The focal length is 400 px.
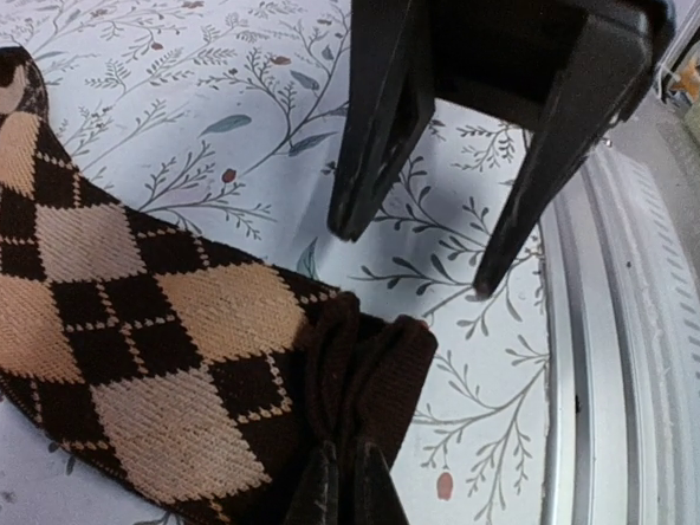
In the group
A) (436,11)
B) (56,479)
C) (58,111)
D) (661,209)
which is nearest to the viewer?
(56,479)

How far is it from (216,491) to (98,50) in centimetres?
25.1

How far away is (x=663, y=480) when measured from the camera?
11.4 cm

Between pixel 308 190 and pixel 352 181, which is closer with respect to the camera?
pixel 352 181

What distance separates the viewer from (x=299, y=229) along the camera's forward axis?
147mm

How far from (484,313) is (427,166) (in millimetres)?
79

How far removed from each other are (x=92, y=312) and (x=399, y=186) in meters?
0.130

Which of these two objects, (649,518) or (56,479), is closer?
(56,479)

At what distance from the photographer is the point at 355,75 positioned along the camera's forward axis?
0.099 meters

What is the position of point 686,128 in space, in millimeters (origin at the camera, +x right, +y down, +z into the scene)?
(456, -180, 393)

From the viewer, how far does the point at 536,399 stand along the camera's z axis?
128 mm

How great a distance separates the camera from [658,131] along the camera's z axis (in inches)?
13.11

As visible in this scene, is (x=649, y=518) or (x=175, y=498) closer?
(x=175, y=498)

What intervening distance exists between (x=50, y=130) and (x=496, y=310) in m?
0.189

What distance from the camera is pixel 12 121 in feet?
0.385

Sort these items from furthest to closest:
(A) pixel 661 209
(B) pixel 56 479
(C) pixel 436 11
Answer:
(A) pixel 661 209 → (C) pixel 436 11 → (B) pixel 56 479

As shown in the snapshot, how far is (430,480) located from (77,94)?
0.768 feet

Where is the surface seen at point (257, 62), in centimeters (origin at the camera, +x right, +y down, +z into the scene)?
(-5.4, -11.7, 21.1)

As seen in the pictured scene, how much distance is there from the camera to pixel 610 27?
0.245ft

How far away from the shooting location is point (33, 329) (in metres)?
0.090

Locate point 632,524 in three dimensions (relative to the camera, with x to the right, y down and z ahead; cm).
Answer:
(10.6, 9.8, 10.3)

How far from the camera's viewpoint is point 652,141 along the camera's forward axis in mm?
306

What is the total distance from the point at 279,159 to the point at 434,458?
0.130 meters
